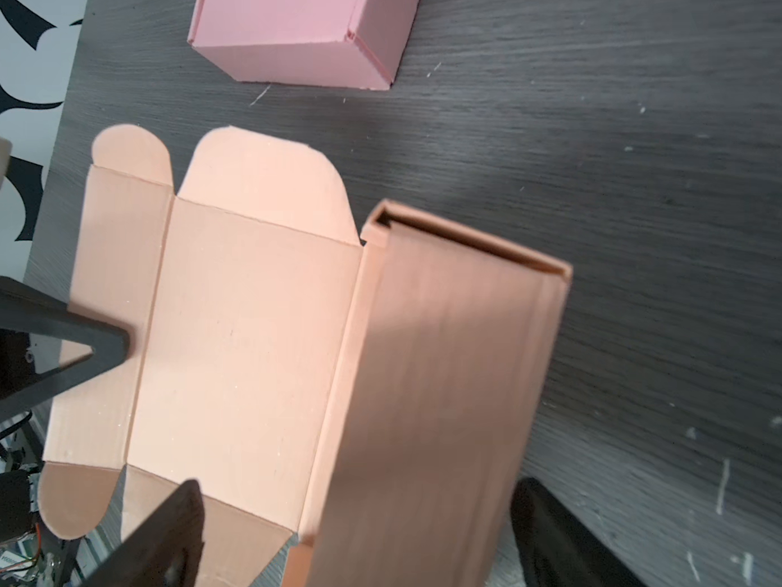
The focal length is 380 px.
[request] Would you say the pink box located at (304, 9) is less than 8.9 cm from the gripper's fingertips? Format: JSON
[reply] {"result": false}
